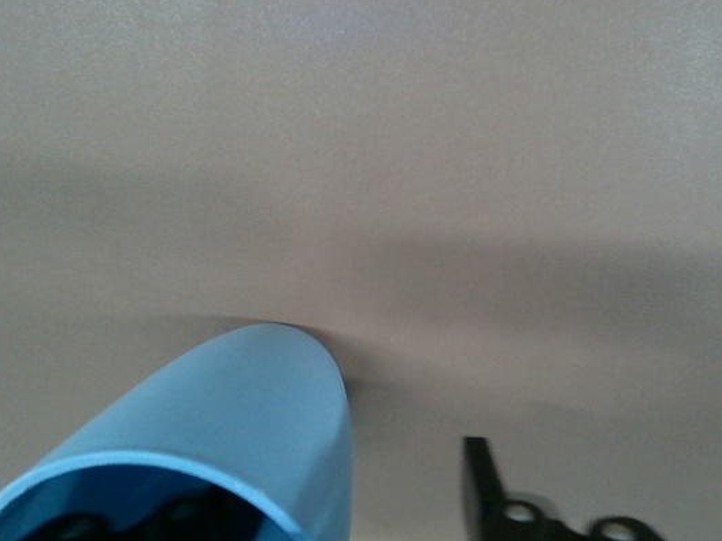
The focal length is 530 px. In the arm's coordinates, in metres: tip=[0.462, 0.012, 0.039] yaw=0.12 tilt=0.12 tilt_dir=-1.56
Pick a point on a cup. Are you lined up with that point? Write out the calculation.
Cup: pixel (239, 434)
Where the gripper would land: (369, 463)
Offset right in the image ≈ -0.024 m
Offset up in the image ≈ 0.037 m
Image right, in the arm's axes = (cos(yaw), sin(yaw)) = (cos(0.12), sin(0.12)) = (0.993, 0.120)
Image up, in the arm's axes = (-sin(yaw), cos(yaw)) = (-0.120, 0.993)
Move = offset right * image right + offset up * image up = -0.024 * (0.993, 0.120) + 0.037 * (-0.120, 0.993) = (-0.028, 0.034) m
Target = tip + move = (0.462, 0.012) + (-0.028, 0.034) = (0.434, 0.046) m
Length of the move = sqrt((-0.028)^2 + 0.034^2) = 0.044 m
Lined up (within 0.02 m)? 0.044 >= 0.02, so no
